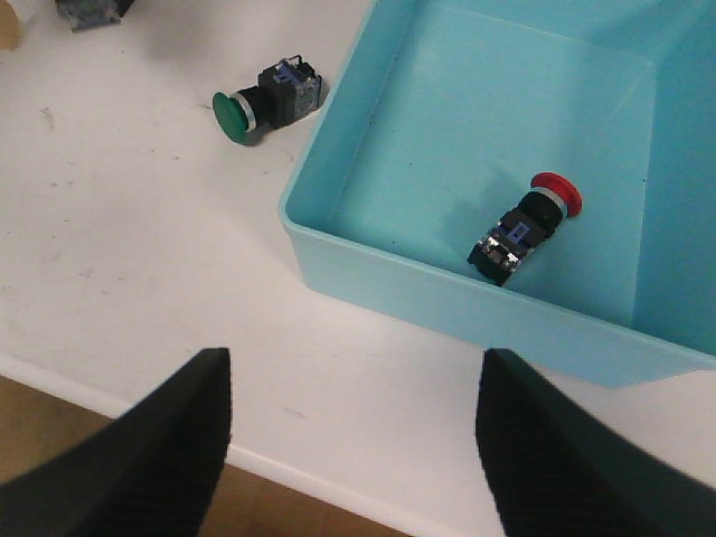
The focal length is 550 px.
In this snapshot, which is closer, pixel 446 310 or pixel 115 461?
pixel 115 461

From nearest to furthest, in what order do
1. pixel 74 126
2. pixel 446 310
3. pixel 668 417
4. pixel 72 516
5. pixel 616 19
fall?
1. pixel 72 516
2. pixel 446 310
3. pixel 668 417
4. pixel 74 126
5. pixel 616 19

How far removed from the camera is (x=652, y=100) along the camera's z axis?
18.01 inches

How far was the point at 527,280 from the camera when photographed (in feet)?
1.257

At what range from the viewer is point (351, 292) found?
349mm

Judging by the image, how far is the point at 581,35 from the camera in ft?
1.566

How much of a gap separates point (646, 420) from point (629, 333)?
122 mm

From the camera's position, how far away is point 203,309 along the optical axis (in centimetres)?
36.2

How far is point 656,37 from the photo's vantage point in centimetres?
45.8

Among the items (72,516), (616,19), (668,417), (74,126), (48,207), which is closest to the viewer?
(72,516)

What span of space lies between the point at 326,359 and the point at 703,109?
305 mm

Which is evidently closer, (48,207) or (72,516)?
(72,516)

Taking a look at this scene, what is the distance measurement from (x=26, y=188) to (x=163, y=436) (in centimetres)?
37.9

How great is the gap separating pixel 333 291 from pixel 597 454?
28.7cm

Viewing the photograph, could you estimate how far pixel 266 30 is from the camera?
0.470 meters

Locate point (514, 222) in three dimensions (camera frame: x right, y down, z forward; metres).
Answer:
(0.104, -0.022, 0.359)

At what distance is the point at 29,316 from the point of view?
1.158 feet

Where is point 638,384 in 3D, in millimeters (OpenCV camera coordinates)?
(168, 76, 330)

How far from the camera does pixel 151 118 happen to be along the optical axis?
0.424 meters

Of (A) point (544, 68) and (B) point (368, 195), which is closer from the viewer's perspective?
(B) point (368, 195)

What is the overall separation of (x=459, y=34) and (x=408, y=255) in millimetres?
219

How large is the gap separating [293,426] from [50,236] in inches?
8.25

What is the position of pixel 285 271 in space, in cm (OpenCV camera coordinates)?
(-4.7, 1.1, 37.8)
